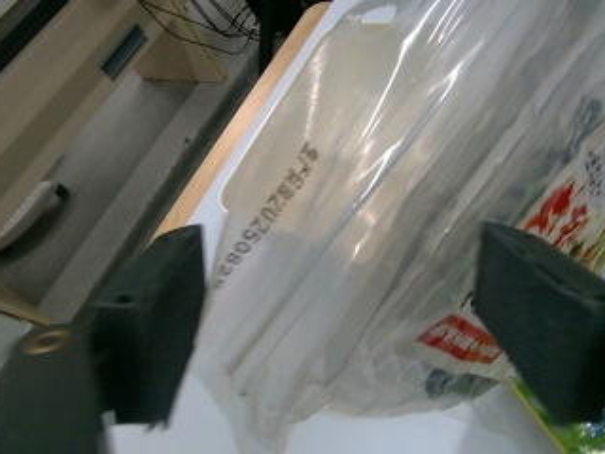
closer to camera (point [524, 205] vs point [70, 250])	point [524, 205]
point [116, 216] distance to camera (centimeters)	154.5
camera range gap point [477, 222] over point [553, 388] (centimeters)	4.9
point [118, 127] z-depth (centimeters)	187.1
